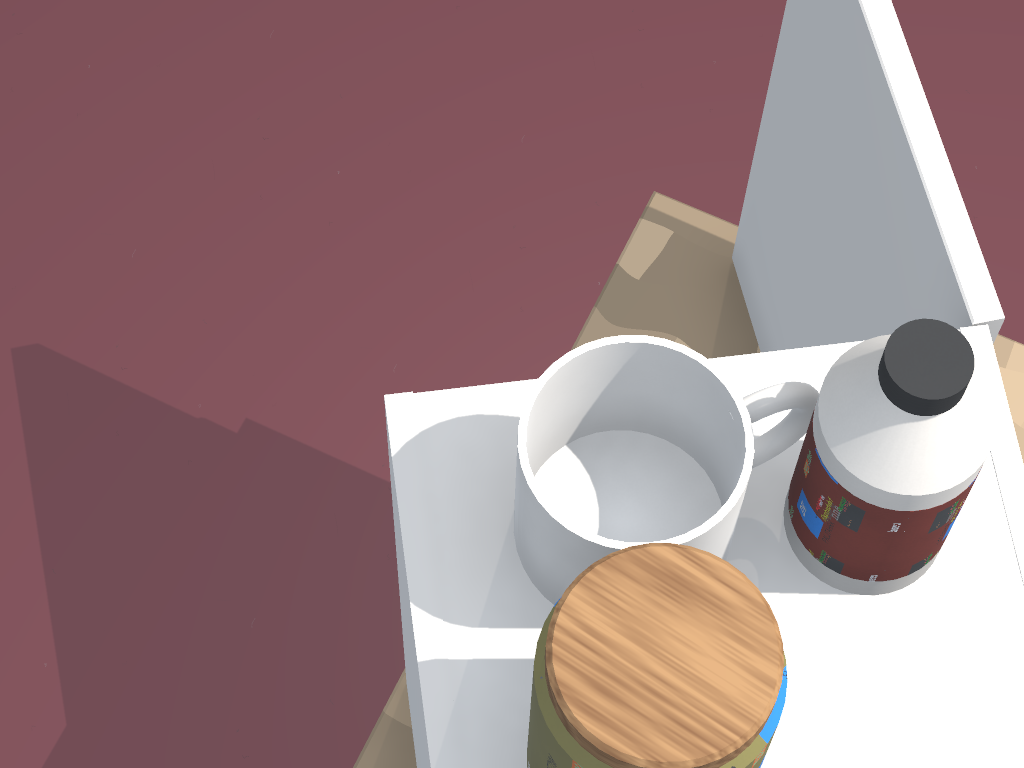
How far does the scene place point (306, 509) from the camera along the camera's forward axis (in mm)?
2002

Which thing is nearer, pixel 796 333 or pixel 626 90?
pixel 796 333

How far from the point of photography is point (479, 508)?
887 mm

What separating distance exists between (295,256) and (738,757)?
1.43 metres

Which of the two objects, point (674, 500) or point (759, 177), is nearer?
point (674, 500)

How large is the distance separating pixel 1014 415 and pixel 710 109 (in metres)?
0.93

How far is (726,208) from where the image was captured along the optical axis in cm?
214.1

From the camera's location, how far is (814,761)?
0.85 m

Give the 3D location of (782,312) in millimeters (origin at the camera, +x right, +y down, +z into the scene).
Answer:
(147, -39, 1245)

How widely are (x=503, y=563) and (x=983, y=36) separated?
148.5 cm

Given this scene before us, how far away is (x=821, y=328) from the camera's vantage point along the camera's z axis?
1168 millimetres

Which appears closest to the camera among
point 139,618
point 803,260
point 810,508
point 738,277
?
point 810,508

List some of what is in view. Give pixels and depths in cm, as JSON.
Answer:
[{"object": "jar", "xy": [657, 666], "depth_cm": 72.8}]

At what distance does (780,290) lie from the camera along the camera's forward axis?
1.24m

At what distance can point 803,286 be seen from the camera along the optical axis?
1.19 m

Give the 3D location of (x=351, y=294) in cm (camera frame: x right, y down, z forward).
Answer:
(-14.7, -8.2, 209.5)

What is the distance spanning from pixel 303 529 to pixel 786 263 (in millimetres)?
866

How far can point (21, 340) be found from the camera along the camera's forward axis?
6.788ft
